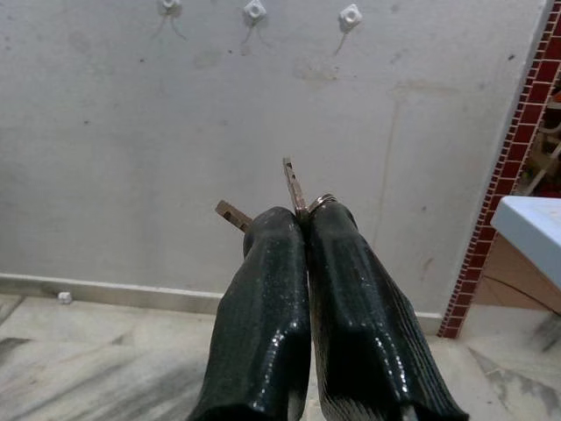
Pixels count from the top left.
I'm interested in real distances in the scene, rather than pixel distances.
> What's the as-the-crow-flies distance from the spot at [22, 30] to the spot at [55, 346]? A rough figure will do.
Around 0.93 m
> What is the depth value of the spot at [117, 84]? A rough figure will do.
Around 1.00 m
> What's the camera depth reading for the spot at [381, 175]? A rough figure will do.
Around 1.05 m
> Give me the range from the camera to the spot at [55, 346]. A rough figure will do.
Around 1.11 m
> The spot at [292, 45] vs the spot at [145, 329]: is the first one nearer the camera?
Yes
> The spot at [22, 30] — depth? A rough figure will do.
Around 0.97 m
